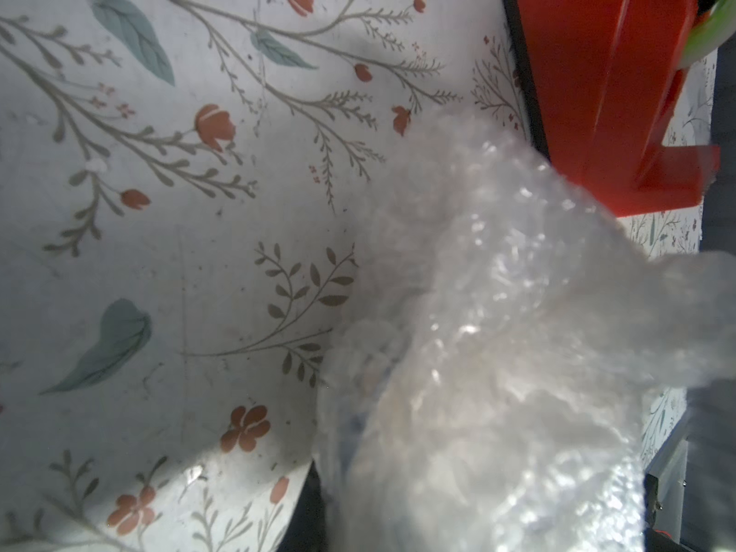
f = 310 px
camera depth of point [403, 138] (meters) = 0.13
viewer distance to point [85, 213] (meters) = 0.08
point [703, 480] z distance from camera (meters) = 0.57
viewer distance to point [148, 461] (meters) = 0.09
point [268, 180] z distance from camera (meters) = 0.10
